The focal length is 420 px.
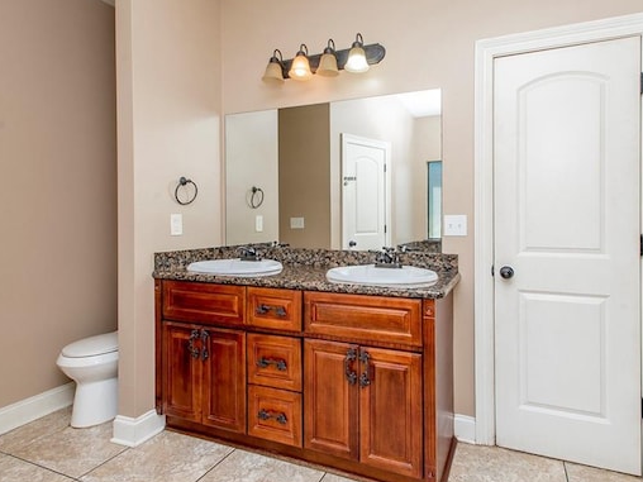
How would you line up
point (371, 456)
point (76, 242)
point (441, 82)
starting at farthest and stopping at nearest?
point (76, 242)
point (441, 82)
point (371, 456)

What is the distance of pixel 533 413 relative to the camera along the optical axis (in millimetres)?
1989

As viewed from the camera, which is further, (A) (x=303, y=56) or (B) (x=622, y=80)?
(A) (x=303, y=56)

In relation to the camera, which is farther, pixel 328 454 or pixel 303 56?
pixel 303 56

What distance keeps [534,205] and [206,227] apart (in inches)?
72.4

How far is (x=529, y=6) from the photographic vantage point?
1960mm

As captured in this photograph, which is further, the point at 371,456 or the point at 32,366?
the point at 32,366

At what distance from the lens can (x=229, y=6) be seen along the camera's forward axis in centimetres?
269

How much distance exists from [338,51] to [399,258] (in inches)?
47.6

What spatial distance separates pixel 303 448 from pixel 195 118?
75.0 inches

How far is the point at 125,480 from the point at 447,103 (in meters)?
2.29

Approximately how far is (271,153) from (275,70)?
485 millimetres

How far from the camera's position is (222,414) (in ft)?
6.74

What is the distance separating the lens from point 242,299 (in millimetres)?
1989

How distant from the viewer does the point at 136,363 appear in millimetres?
2151

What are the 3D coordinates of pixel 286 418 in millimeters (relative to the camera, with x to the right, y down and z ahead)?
(-158, 807, 1913)

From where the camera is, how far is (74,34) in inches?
102

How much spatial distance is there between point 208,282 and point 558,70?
6.31 ft

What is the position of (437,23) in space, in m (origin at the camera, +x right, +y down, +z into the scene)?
(0.60, -1.12, 2.14)

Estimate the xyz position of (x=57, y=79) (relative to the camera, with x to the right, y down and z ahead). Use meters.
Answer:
(-1.57, -0.97, 2.51)

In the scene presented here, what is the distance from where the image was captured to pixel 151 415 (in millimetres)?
2206

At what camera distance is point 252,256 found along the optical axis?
2478 mm

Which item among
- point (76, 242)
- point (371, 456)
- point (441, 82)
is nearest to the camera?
point (371, 456)
